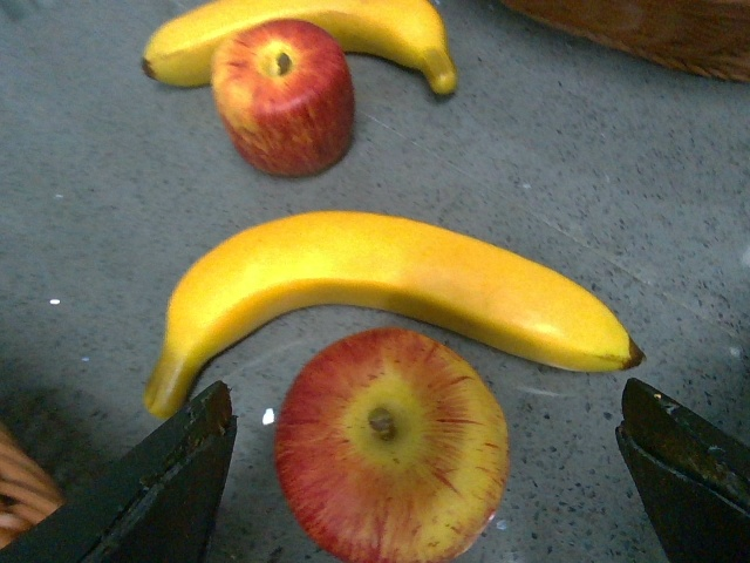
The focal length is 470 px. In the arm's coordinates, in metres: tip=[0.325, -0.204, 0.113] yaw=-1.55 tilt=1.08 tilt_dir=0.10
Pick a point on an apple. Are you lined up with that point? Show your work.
Apple: pixel (391, 446)
Where the gripper would land, going straight down: (426, 415)
Gap right in the picture: about -0.009 m
Gap up in the picture: about -0.008 m
Picture right, in the arm's axes = (cos(yaw), sin(yaw)) = (cos(-1.55), sin(-1.55)) = (0.021, -1.000)
Picture up, in the arm's axes = (-sin(yaw), cos(yaw)) = (1.000, 0.021)
Move = gap right * picture right + gap up * picture up = -0.009 * (0.021, -1.000) + (-0.008) * (1.000, 0.021) = (-0.008, 0.009) m
New position = tip + move = (0.325, -0.204) + (-0.008, 0.009) = (0.317, -0.195) m
Length of the move = sqrt((-0.008)^2 + 0.009^2) = 0.012 m
Lined up (within 0.02 m)? 0.012 < 0.02, so yes
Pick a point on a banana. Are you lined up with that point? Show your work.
Banana: pixel (434, 275)
Where the gripper would land, going straight down: (426, 415)
Gap right in the picture: about 0.005 m
Gap up in the picture: about 0.062 m
Picture right, in the arm's axes = (cos(yaw), sin(yaw)) = (cos(-1.55), sin(-1.55)) = (0.021, -1.000)
Picture up, in the arm's axes = (-sin(yaw), cos(yaw)) = (1.000, 0.021)
Move = gap right * picture right + gap up * picture up = 0.005 * (0.021, -1.000) + 0.062 * (1.000, 0.021) = (0.062, -0.004) m
New position = tip + move = (0.325, -0.204) + (0.062, -0.004) = (0.387, -0.208) m
Length of the move = sqrt(0.062^2 + (-0.004)^2) = 0.062 m
Lined up (within 0.02 m)? 0.062 >= 0.02, so no
